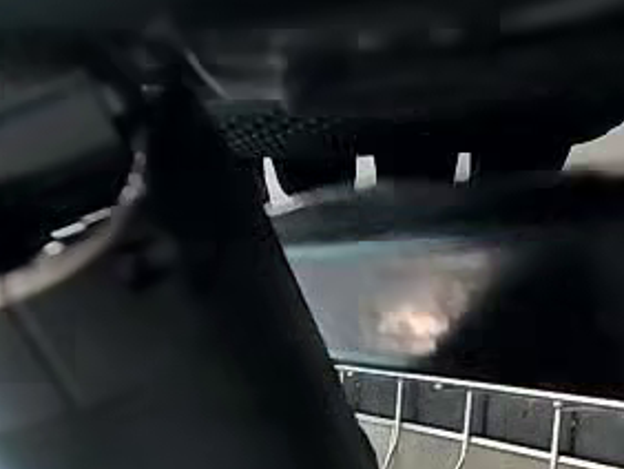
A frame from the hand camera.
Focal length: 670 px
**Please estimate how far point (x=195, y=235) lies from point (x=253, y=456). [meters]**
Point (x=195, y=235) and point (x=253, y=456) sit about 0.021 meters from each other.

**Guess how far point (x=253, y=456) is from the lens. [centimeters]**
From where the picture was taken, point (x=253, y=456) is about 5.9 centimeters away.

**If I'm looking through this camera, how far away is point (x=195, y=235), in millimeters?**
The depth of point (x=195, y=235) is 55 millimeters.

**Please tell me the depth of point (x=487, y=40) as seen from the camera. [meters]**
The camera is separated from point (x=487, y=40) by 0.054 meters.

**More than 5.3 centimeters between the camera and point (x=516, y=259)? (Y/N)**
Y.

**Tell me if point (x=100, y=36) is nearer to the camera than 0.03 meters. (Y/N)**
N.

